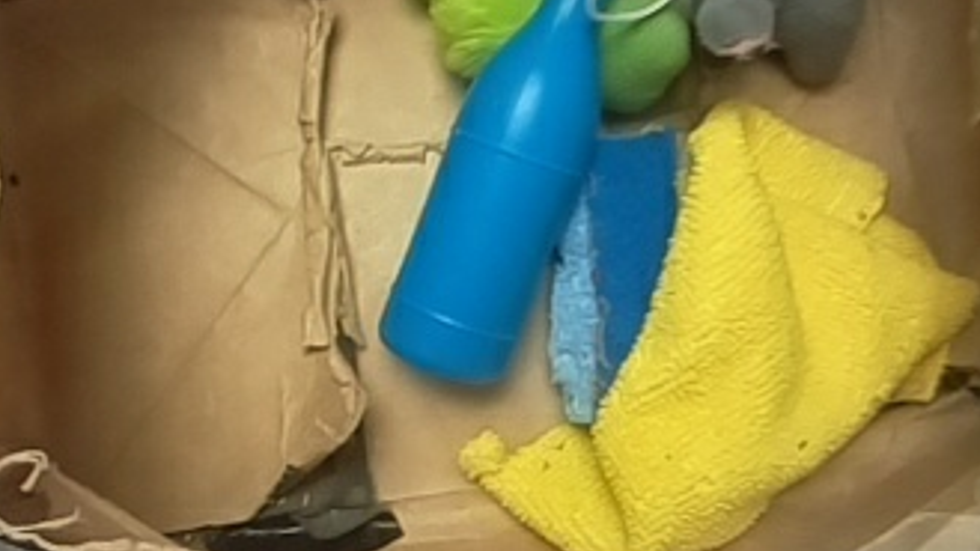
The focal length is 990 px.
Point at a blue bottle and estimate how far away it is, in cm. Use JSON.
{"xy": [504, 192], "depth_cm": 22.3}
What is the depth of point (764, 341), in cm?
21.8
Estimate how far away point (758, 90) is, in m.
0.264
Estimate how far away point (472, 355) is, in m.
0.231
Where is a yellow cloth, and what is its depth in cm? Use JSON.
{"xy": [802, 311], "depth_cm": 23.4}
